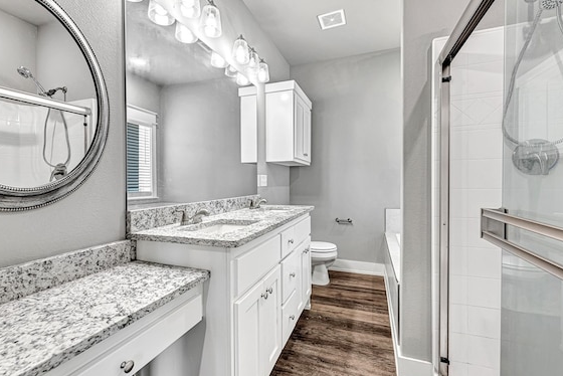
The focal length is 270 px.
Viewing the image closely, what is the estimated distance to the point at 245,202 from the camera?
237 centimetres

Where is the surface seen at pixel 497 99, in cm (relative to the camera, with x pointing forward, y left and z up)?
(141, -110, 46)

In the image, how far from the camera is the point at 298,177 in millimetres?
3608

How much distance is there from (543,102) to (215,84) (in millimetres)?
1797

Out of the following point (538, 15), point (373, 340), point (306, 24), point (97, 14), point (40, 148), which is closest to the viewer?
point (538, 15)

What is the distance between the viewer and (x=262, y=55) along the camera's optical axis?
2.76 metres

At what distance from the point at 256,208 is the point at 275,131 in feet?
2.68

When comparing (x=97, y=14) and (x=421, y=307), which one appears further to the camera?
(x=421, y=307)

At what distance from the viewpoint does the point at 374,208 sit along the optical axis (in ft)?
10.9

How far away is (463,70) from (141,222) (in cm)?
182

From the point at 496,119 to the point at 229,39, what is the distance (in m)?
1.89

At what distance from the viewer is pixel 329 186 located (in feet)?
11.5

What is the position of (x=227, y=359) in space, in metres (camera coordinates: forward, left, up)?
(1.11, 0.22, -0.69)

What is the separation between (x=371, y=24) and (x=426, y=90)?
1570 millimetres

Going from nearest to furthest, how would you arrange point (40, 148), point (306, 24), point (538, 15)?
point (538, 15) → point (40, 148) → point (306, 24)

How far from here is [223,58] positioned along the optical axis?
6.67ft

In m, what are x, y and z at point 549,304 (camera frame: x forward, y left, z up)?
(0.79, -0.76, -0.33)

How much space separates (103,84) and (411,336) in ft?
6.71

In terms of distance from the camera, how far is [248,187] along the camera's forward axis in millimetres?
2448

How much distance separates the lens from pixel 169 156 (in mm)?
1538

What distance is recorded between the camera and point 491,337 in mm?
1367

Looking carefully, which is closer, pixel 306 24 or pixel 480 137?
pixel 480 137

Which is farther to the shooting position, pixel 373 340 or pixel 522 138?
pixel 373 340
